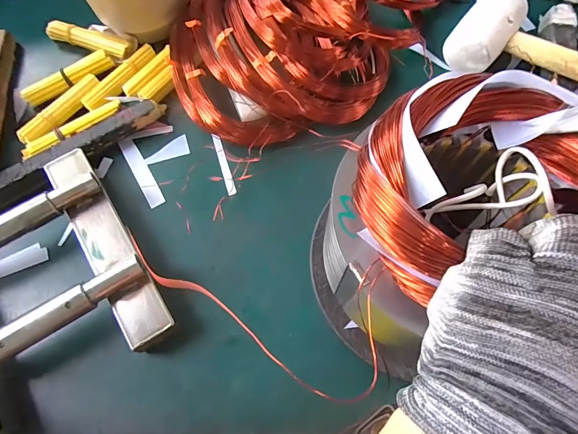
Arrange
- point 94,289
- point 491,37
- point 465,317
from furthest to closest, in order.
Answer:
1. point 491,37
2. point 94,289
3. point 465,317

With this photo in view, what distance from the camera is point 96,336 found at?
0.326m

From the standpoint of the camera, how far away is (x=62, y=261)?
13.91 inches

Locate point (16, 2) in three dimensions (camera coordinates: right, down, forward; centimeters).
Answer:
(-34.9, -27.4, 48.5)

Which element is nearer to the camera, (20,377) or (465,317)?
(465,317)

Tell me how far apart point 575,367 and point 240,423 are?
24.4cm

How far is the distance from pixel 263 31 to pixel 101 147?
0.662ft

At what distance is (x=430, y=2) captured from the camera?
45.3 cm

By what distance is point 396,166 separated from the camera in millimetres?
186

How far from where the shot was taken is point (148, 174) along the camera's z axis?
0.385 metres

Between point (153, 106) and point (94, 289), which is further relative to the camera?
point (153, 106)

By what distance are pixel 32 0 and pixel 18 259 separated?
1.162ft

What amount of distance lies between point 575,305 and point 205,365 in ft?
0.862

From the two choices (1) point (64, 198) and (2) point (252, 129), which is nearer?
(1) point (64, 198)

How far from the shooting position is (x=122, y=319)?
300 millimetres

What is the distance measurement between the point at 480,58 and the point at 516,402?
351mm

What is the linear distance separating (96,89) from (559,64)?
18.86 inches

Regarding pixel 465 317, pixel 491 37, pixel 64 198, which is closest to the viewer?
pixel 465 317

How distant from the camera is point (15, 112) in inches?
16.67

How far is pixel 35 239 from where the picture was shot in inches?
14.13

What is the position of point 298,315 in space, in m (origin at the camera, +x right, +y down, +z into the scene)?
(0.008, 0.086, 0.331)

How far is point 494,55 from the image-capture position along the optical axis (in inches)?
15.08

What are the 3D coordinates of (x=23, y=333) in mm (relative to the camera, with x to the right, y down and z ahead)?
(-200, 87, 285)
